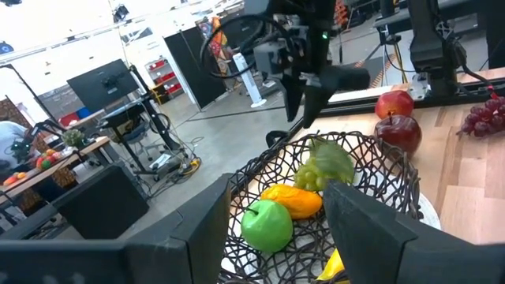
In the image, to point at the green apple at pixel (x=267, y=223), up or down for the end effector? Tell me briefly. Down.
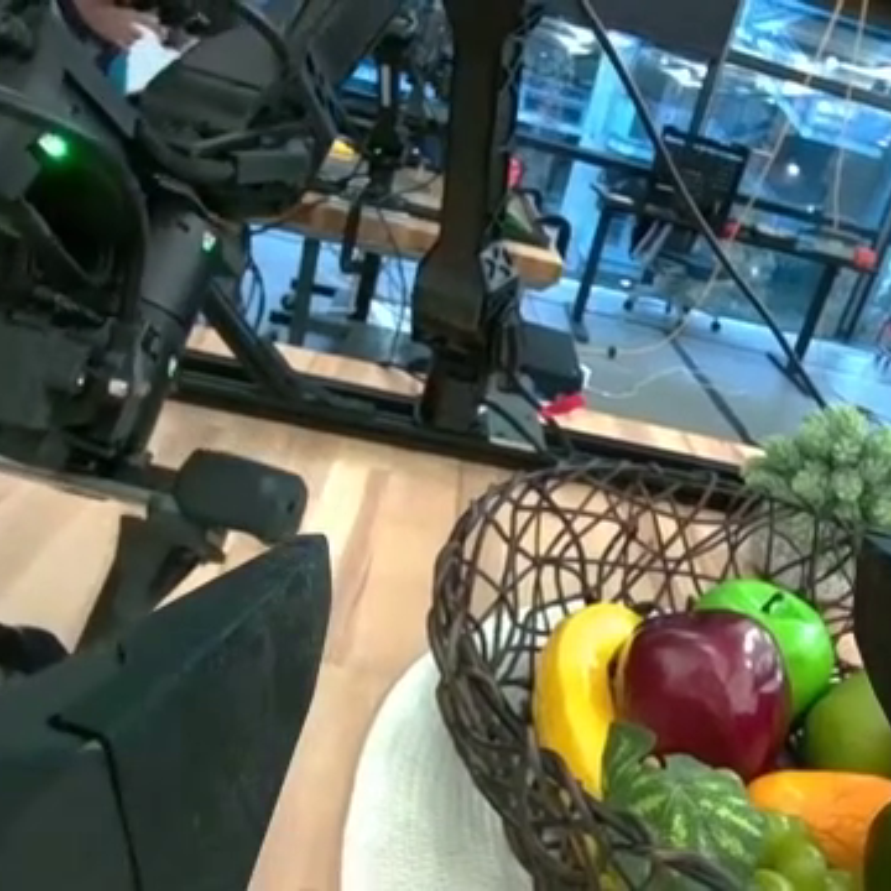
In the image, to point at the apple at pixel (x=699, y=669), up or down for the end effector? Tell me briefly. Down.
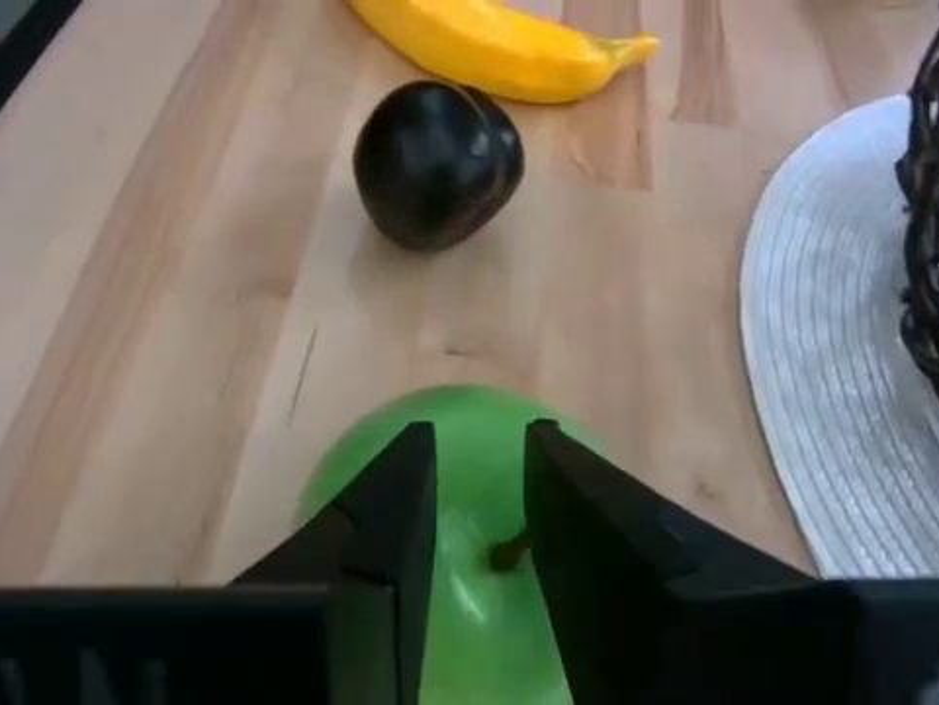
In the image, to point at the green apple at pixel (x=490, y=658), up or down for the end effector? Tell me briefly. Down.
